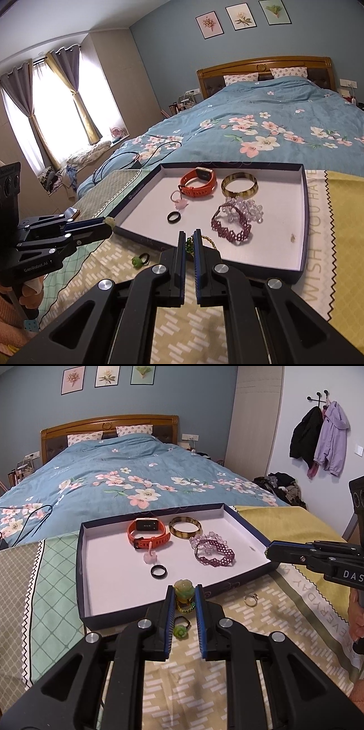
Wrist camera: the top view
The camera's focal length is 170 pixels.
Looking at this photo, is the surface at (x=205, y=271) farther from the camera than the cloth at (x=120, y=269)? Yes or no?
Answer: No.
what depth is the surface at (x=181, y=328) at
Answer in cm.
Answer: 12.6
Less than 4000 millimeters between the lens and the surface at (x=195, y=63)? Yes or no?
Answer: Yes.
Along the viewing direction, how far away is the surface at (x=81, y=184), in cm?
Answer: 101.0
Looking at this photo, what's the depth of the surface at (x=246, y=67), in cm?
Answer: 167.6
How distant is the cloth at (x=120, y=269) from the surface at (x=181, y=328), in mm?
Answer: 127
